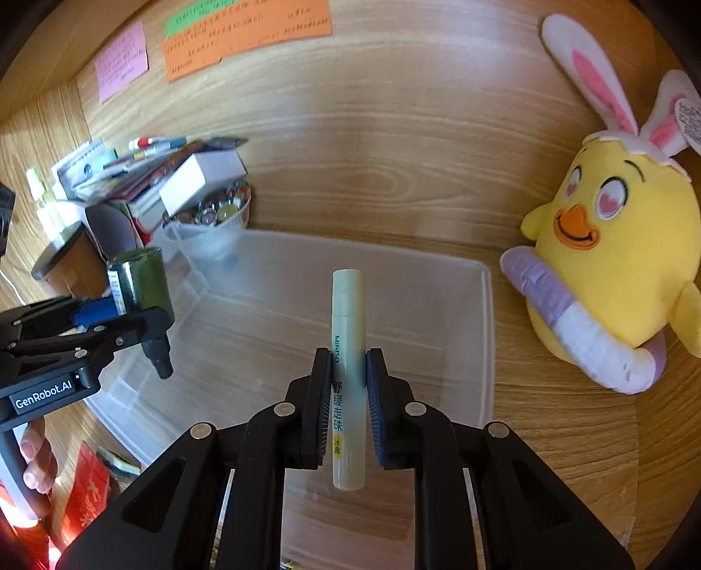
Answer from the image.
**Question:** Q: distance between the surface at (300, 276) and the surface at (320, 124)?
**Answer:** about 14.9 cm

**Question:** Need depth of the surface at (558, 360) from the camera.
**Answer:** about 16.5 cm

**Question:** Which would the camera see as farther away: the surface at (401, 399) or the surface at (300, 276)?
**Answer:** the surface at (300, 276)

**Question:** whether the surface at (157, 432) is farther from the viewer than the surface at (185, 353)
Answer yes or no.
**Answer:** no

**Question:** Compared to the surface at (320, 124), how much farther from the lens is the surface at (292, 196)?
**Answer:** about 6.6 cm

